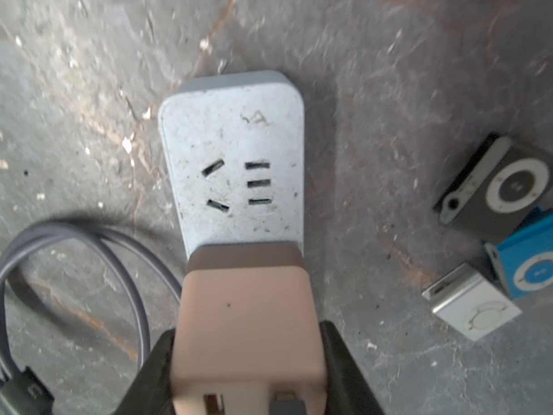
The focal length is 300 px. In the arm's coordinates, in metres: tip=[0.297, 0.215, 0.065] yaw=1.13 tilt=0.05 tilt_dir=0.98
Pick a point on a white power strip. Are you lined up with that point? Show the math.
White power strip: pixel (233, 119)
Going straight down, the gripper lands at: (242, 354)
Offset right in the image ≈ -0.001 m
Offset up in the image ≈ 0.064 m
Image right, in the arm's axes = (cos(yaw), sin(yaw)) = (cos(1.13), sin(1.13)) = (0.427, 0.904)
Image up, in the arm's axes = (-sin(yaw), cos(yaw)) = (-0.904, 0.427)
Move = offset right × image right + offset up × image up = -0.001 × (0.427, 0.904) + 0.064 × (-0.904, 0.427) = (-0.058, 0.026) m
New position = tip + move = (0.297, 0.215) + (-0.058, 0.026) = (0.239, 0.241) m
Length of the move = √((-0.058)² + 0.026²) = 0.064 m
Lined up (within 0.02 m)? 0.064 ≥ 0.02, so no
